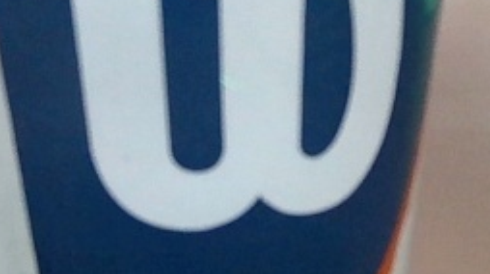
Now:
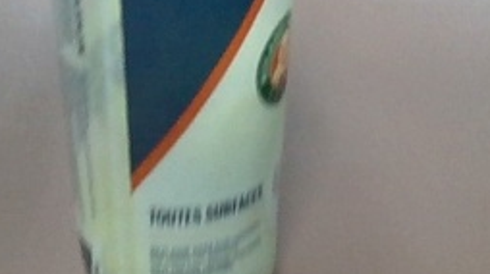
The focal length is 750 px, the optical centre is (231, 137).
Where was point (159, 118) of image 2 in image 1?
out of view
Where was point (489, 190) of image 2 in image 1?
out of view
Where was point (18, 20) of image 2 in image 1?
hidden
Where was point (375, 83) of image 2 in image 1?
[468, 257]
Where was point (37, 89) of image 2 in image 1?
out of view
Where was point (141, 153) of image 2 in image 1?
out of view
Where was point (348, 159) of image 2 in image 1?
out of view
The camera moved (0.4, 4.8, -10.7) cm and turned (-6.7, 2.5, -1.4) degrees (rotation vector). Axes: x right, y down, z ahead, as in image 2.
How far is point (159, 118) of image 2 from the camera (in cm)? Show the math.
Match in image 1: out of view, so can't triangulate
Depth by eye ~ 21.4 cm
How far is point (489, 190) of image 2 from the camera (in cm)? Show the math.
Match in image 1: out of view, so can't triangulate
Depth by eye ~ 36.7 cm
